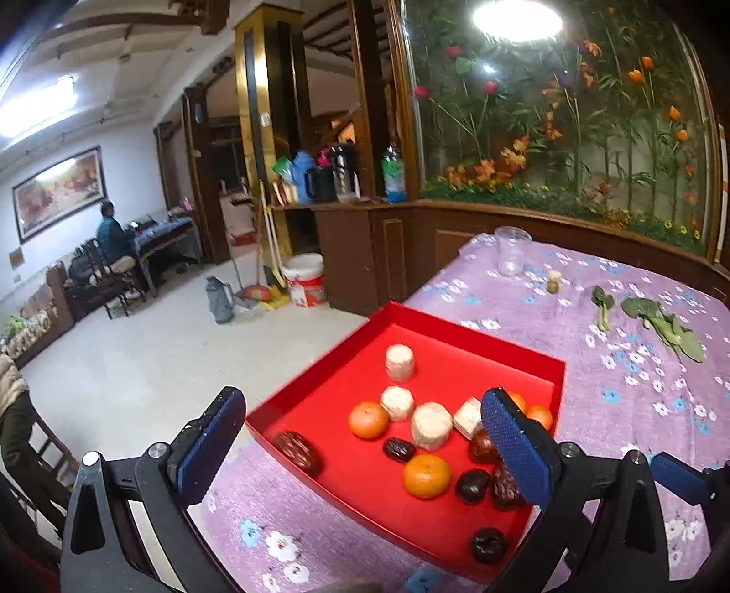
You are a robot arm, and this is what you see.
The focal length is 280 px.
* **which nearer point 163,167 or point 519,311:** Point 519,311.
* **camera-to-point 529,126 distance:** 96.2 cm.
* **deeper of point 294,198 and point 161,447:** Point 294,198.
